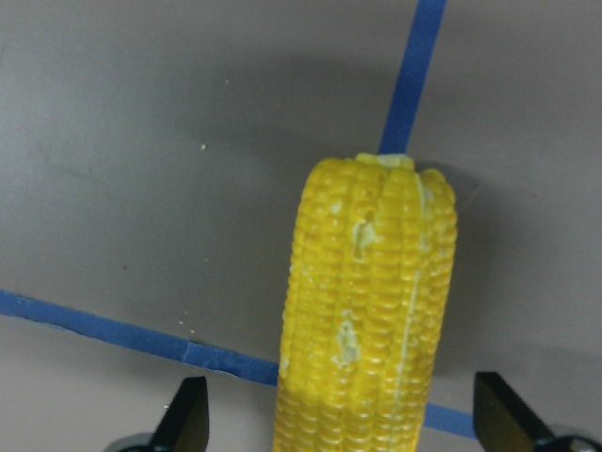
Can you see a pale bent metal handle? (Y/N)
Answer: N
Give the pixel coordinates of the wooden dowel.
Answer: I can't tell, because I don't see any wooden dowel.
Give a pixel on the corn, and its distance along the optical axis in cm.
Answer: [372, 311], 12 cm
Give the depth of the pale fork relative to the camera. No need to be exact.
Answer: I can't see the pale fork here.
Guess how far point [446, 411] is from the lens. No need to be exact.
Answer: approx. 17 cm
